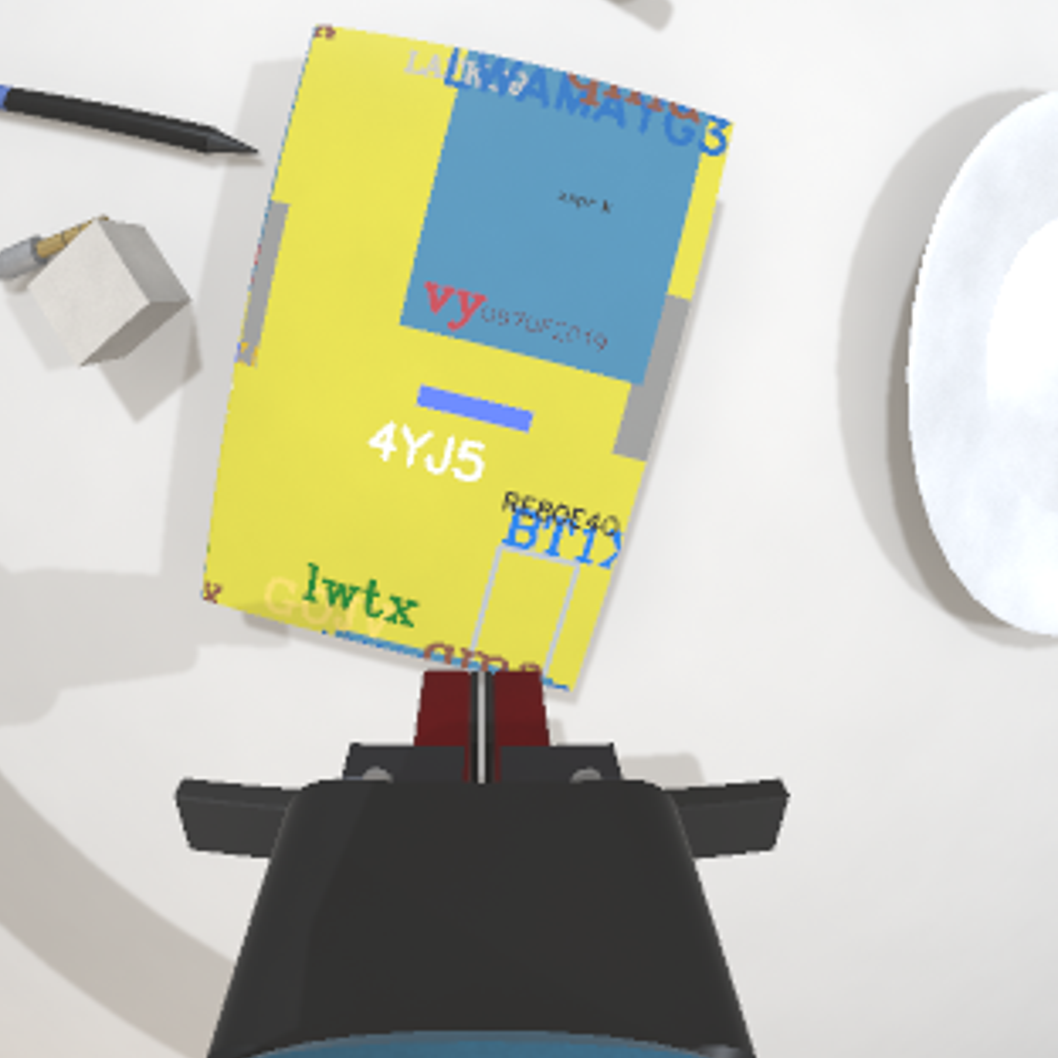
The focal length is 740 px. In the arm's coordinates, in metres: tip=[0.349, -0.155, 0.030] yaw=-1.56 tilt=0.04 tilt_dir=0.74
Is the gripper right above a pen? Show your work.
Pen: at (113, 120)
Going straight down, the gripper lands at: (486, 596)
Error right in the picture: about -0.124 m
Error up in the picture: about 0.151 m
Picture right, in the arm's axes = (cos(yaw), sin(yaw)) = (cos(-1.56), sin(-1.56)) = (0.011, -1.000)
Picture up, in the arm's axes = (-sin(yaw), cos(yaw)) = (1.000, 0.011)
Move = error right * picture right + error up * picture up = -0.124 * (0.011, -1.000) + 0.151 * (1.000, 0.011) = (0.150, 0.126) m
Target = tip + move = (0.349, -0.155) + (0.150, 0.126) = (0.499, -0.029) m
Distance to move = sqrt(0.150^2 + 0.126^2) = 0.196 m
Lined up (within 0.02 m)? 0.196 >= 0.02, so no
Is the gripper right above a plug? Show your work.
Plug: at (32, 252)
Going straight down, the gripper lands at: (486, 596)
Error right in the picture: about -0.157 m
Error up in the picture: about 0.110 m
Picture right, in the arm's axes = (cos(yaw), sin(yaw)) = (cos(-1.56), sin(-1.56)) = (0.011, -1.000)
Picture up, in the arm's axes = (-sin(yaw), cos(yaw)) = (1.000, 0.011)
Move = error right * picture right + error up * picture up = -0.157 * (0.011, -1.000) + 0.110 * (1.000, 0.011) = (0.108, 0.158) m
Target = tip + move = (0.349, -0.155) + (0.108, 0.158) = (0.457, 0.003) m
Distance to move = sqrt(0.108^2 + 0.158^2) = 0.191 m
Lined up (within 0.02 m)? 0.191 >= 0.02, so no
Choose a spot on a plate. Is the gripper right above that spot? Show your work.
Plate: at (1042, 296)
Going straight down, the gripper lands at: (486, 596)
Error right in the picture: about 0.205 m
Error up in the picture: about 0.101 m
Picture right, in the arm's axes = (cos(yaw), sin(yaw)) = (cos(-1.56), sin(-1.56)) = (0.011, -1.000)
Picture up, in the arm's axes = (-sin(yaw), cos(yaw)) = (1.000, 0.011)
Move = error right * picture right + error up * picture up = 0.205 * (0.011, -1.000) + 0.101 * (1.000, 0.011) = (0.103, -0.204) m
Target = tip + move = (0.349, -0.155) + (0.103, -0.204) = (0.452, -0.359) m
Distance to move = sqrt(0.103^2 + (-0.204)^2) = 0.229 m
Lined up (within 0.02 m)? 0.229 >= 0.02, so no
